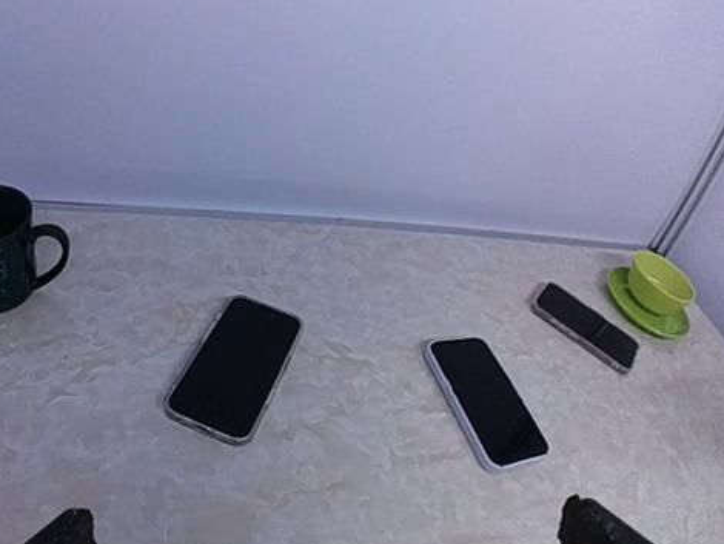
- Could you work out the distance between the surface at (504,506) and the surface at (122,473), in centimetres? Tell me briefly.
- roughly 30.2 cm
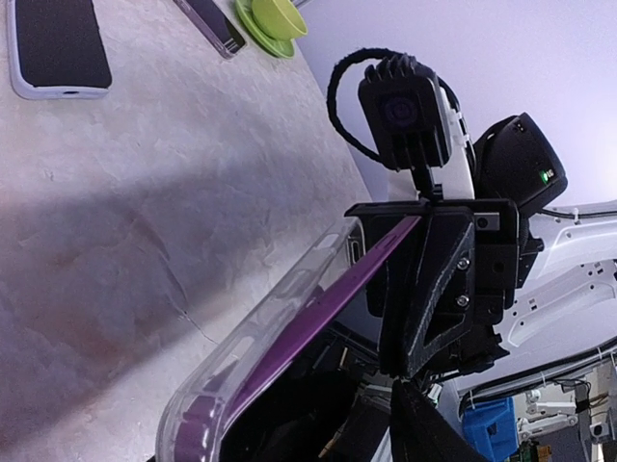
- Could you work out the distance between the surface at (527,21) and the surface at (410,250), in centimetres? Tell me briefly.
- roughly 69.0 cm
